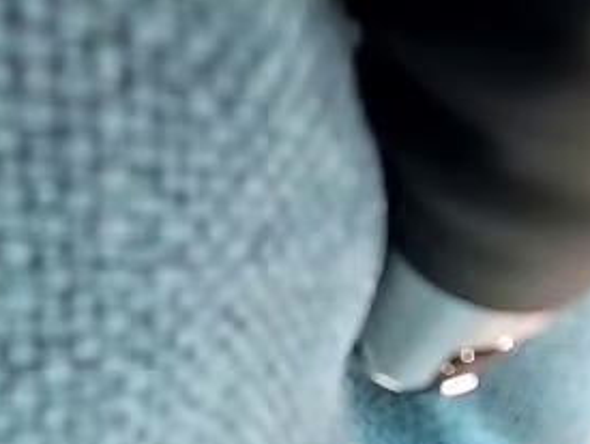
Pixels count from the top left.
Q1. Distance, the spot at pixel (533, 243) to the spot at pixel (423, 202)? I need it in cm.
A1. Close to 1 cm.

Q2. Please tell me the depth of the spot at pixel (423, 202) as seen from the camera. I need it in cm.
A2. I'd say 7 cm.

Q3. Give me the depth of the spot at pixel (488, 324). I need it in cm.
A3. The spot at pixel (488, 324) sits about 8 cm away.

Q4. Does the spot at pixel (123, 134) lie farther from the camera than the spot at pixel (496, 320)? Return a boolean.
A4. False

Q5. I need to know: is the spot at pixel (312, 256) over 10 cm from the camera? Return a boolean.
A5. False

